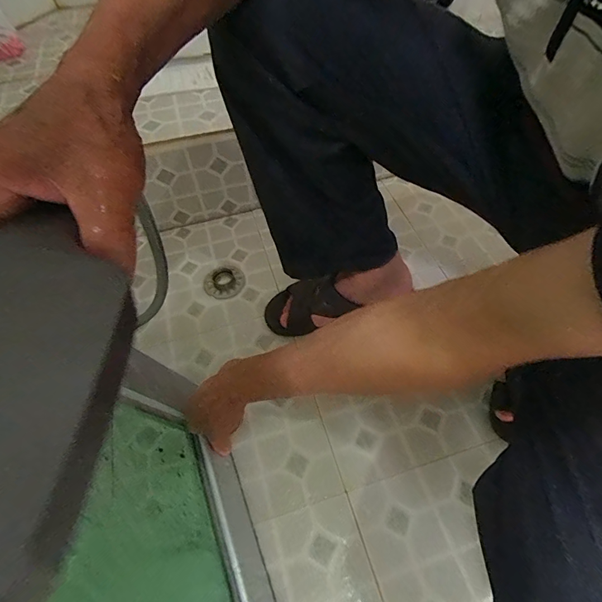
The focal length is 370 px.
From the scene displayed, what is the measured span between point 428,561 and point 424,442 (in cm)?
13.5

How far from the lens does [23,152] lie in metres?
0.165

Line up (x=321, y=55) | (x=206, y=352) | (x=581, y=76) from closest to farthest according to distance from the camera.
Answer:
(x=581, y=76) → (x=321, y=55) → (x=206, y=352)

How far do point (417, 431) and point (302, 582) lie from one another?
23.1 cm

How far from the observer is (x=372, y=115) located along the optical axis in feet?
1.234

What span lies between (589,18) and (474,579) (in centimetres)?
53.2

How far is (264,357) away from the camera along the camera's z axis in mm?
381

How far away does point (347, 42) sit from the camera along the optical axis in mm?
334

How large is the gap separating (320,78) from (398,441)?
44.8cm

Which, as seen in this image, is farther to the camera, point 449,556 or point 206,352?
point 206,352

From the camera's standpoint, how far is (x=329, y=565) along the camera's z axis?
43.5cm

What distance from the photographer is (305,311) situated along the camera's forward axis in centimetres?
59.6

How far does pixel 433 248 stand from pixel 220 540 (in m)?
0.589

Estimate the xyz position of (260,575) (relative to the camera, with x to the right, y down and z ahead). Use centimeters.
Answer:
(-4.7, 32.2, 43.0)

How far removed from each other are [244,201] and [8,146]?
622mm

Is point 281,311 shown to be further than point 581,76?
Yes

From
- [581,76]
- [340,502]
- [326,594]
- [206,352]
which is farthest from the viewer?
[206,352]

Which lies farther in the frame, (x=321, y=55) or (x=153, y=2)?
(x=321, y=55)

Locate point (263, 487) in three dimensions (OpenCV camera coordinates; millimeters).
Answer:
(-50, 247, 485)

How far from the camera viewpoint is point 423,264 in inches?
27.41

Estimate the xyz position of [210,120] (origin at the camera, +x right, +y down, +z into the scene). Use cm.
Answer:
(-15.9, -31.6, 64.4)

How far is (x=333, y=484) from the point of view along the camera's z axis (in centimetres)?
48.2

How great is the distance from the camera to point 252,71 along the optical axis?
332mm
